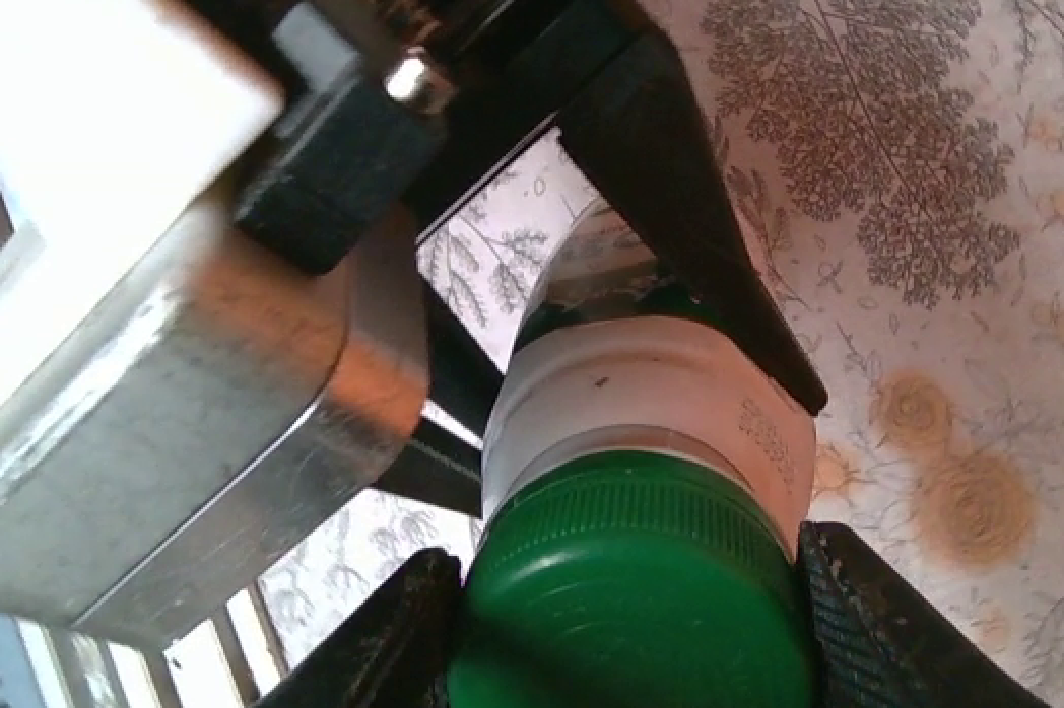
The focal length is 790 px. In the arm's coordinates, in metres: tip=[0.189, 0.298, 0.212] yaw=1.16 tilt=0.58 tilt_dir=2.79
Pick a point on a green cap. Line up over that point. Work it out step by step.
Green cap: pixel (634, 658)
Going straight down, the gripper lands at: (624, 576)
Error right in the image ≈ 0.001 m
Error up in the image ≈ -0.005 m
Image right, in the arm's axes = (cos(yaw), sin(yaw)) = (cos(1.16), sin(1.16)) = (0.399, 0.917)
Image up, in the arm's axes = (-sin(yaw), cos(yaw)) = (-0.917, 0.399)
Move = error right × image right + error up × image up = 0.001 × (0.399, 0.917) + (-0.005) × (-0.917, 0.399) = (0.005, -0.001) m
New position = tip + move = (0.189, 0.298) + (0.005, -0.001) = (0.194, 0.297) m
Length of the move = √(0.005² + (-0.001)²) = 0.005 m
Lined up before the move (within 0.02 m)? 0.005 < 0.02, so yes
